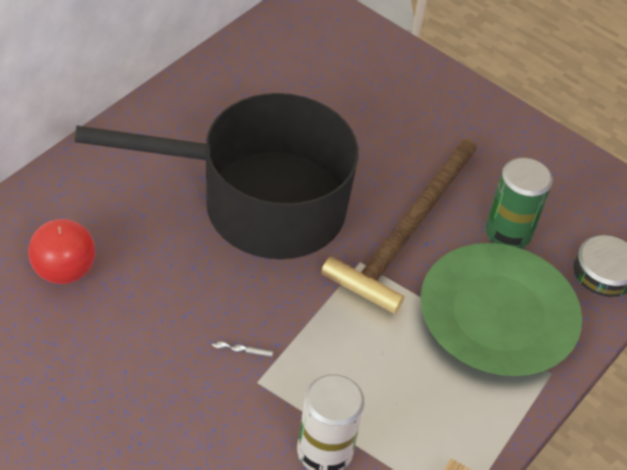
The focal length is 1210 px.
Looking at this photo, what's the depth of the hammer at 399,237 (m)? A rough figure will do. 1.6 m
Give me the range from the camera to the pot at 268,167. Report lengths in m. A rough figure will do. 1.7 m
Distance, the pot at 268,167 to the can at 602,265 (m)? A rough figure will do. 0.5 m
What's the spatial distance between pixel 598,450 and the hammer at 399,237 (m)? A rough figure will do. 0.9 m
